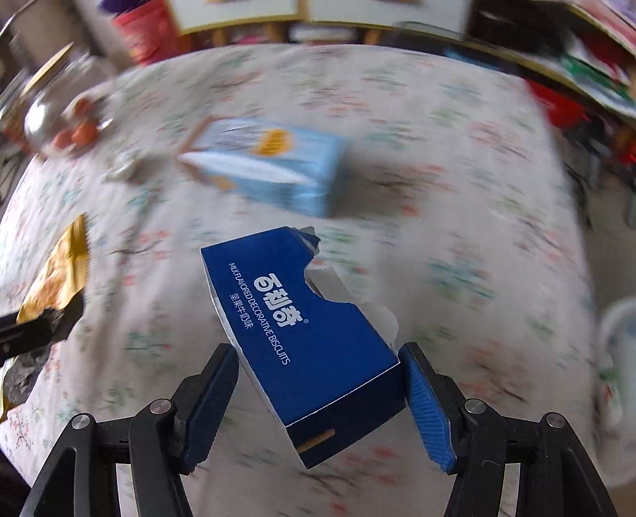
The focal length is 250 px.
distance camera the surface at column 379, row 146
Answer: about 20.1 cm
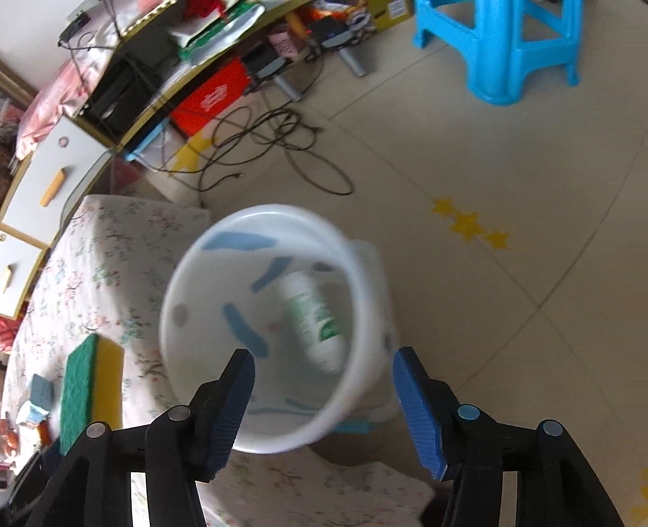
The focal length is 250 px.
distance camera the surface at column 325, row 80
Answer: about 63.8 cm
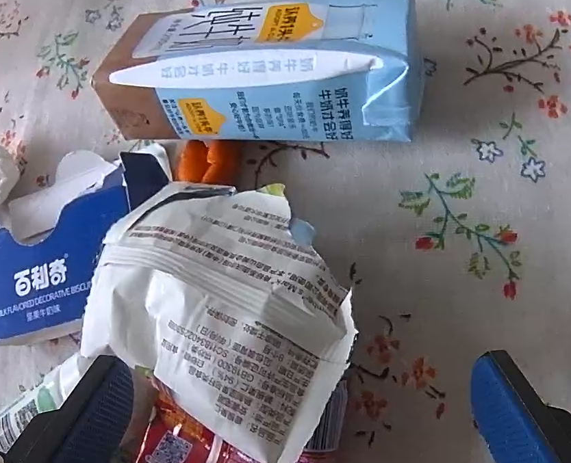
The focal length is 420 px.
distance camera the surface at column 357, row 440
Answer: about 15.0 cm
